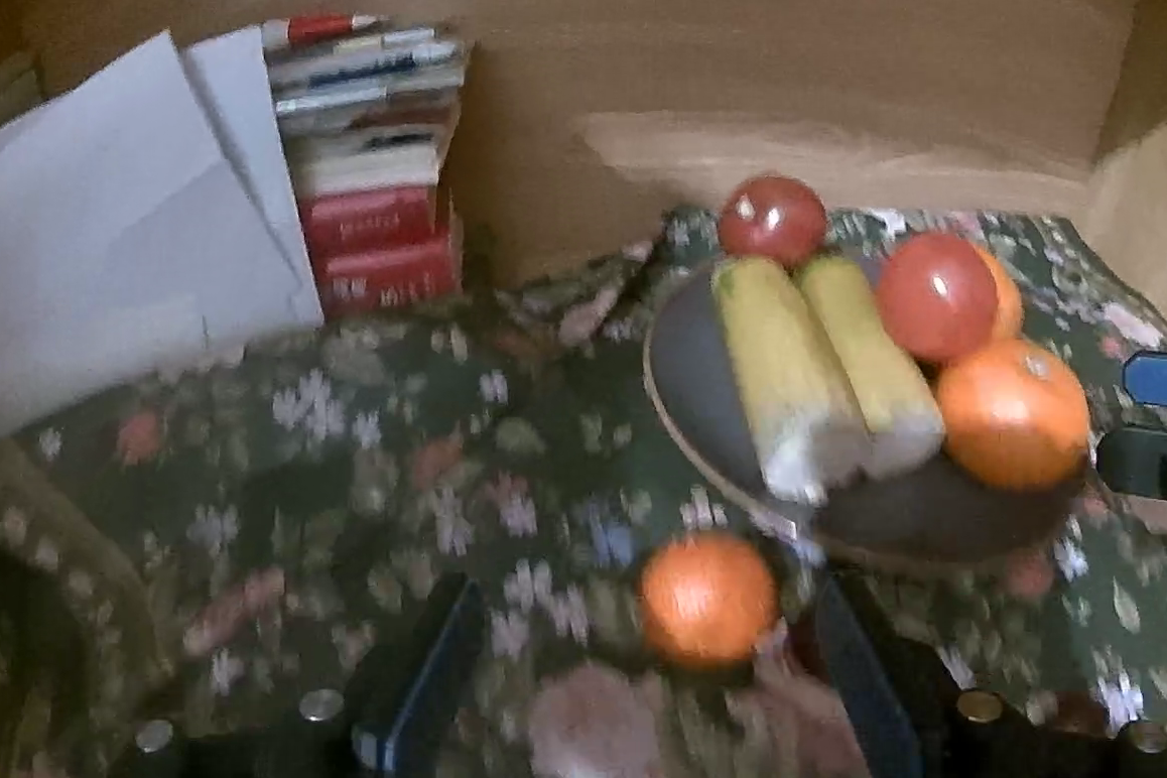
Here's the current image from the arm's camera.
Question: is the small orange at (708, 600) thinner than 3 inches across
a: No
b: Yes
Answer: b

Question: I'd like to know which is nearer the camera: the dark plate at (703, 388) or the small orange at (708, 600).
a: the small orange
b: the dark plate
Answer: a

Question: How far does the cloth at (351, 459) sit from the dark plate at (703, 388)?
a: 10.1 inches
b: 5.3 inches
Answer: b

